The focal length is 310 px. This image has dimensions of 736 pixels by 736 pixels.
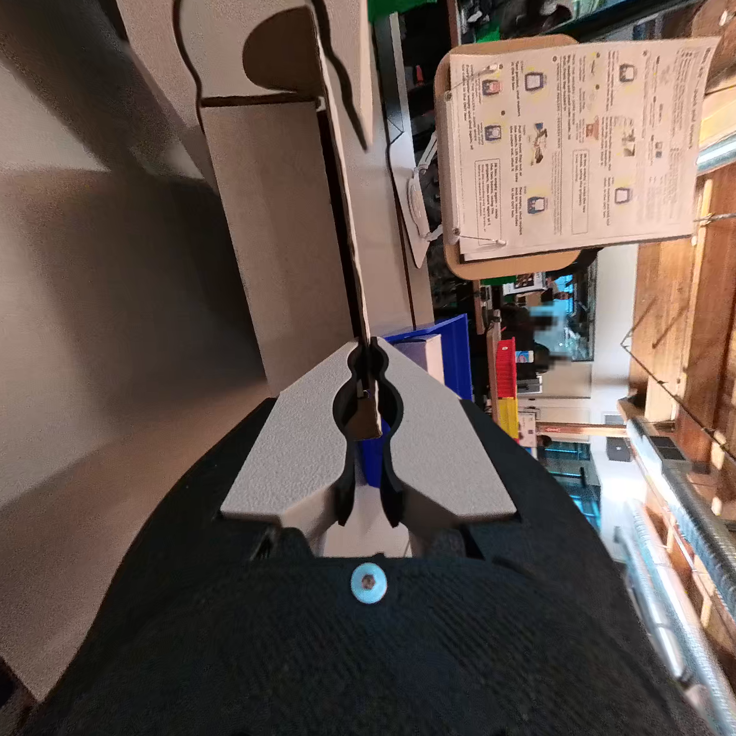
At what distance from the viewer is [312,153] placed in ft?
0.440

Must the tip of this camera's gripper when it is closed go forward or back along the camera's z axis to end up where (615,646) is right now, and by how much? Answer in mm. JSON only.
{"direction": "back", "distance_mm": 107}

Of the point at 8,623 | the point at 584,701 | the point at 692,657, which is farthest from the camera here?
the point at 692,657

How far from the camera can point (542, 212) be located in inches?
20.12

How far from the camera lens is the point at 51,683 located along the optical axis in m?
0.134

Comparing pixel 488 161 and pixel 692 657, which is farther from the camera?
pixel 692 657

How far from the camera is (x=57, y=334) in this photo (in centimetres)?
14.0

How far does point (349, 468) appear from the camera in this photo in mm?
74

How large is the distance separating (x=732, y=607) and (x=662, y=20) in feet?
23.755

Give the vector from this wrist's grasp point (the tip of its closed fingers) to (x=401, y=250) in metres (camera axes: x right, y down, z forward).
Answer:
(0.062, -0.203, 0.416)

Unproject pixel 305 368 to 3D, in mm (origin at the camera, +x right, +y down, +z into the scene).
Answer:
(-32, 0, 160)

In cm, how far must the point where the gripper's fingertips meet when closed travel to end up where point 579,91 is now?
62.1

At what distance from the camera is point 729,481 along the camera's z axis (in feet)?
12.361

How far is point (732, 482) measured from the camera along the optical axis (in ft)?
12.214

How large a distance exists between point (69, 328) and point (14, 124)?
86 mm

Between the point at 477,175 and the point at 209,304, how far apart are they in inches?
18.82

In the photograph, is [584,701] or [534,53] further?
[534,53]

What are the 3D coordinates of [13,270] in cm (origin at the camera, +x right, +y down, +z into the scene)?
(-14.8, -4.0, 12.8)

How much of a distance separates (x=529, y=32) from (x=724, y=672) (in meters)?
7.720

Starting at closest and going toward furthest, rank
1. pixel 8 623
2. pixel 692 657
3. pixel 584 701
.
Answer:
pixel 584 701, pixel 8 623, pixel 692 657

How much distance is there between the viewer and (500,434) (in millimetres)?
83

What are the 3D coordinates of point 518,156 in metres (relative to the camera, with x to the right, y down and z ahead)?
(0.240, -0.335, 0.491)

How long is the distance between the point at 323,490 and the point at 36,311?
0.158m

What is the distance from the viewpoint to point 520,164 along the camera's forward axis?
1.617 feet

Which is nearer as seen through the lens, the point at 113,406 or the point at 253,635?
the point at 253,635

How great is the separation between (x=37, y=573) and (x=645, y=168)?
83.2 cm

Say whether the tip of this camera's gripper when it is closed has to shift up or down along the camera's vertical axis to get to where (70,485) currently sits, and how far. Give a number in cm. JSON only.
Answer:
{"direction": "down", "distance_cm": 6.9}
